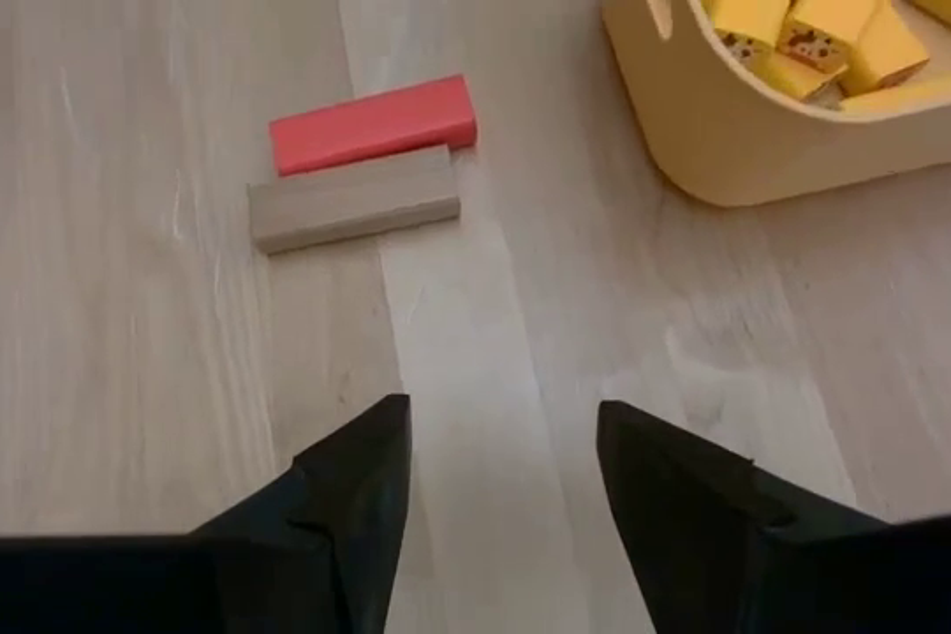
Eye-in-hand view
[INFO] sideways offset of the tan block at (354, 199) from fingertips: 2 in left
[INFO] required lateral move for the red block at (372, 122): Left
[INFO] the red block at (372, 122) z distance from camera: 8 in
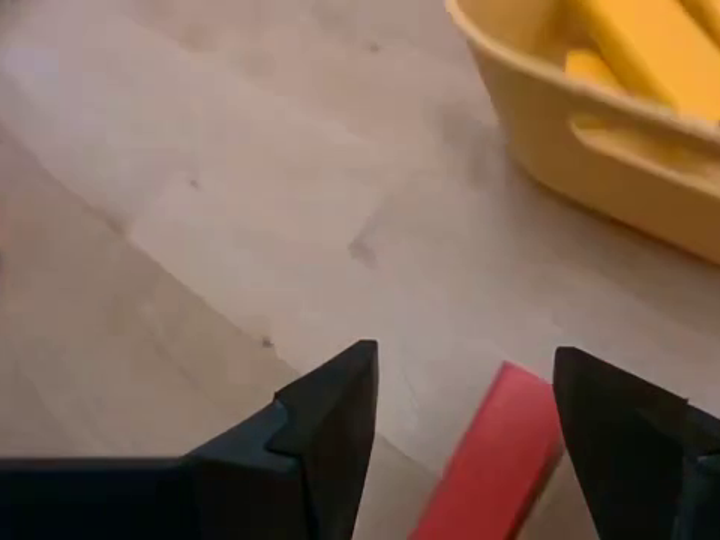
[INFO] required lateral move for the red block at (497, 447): Right
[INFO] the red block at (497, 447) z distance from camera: 6 in
